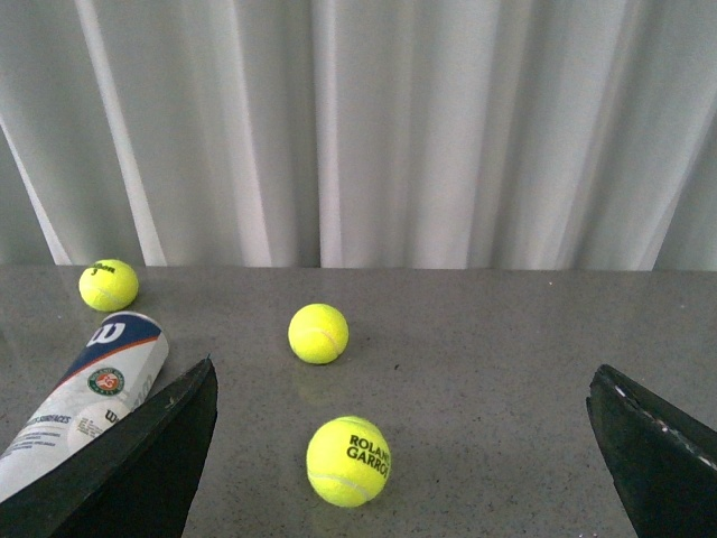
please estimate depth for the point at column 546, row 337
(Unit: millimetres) Roughly 562 millimetres.
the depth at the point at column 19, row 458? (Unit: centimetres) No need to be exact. Somewhere near 32 centimetres.
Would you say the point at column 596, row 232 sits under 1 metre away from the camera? yes
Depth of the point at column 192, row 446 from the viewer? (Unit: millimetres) 87 millimetres or so.
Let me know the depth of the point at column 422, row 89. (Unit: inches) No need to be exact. 23 inches from the camera.
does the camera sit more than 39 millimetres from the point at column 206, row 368 yes
